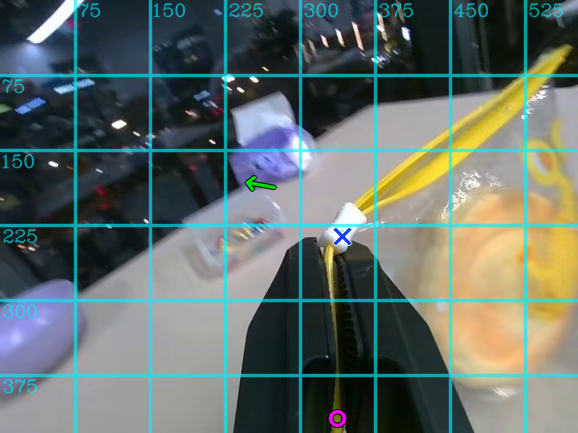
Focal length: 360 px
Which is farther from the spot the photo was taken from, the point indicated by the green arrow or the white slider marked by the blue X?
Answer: point indicated by the green arrow
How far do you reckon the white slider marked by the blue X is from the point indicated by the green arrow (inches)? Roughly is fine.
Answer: 19
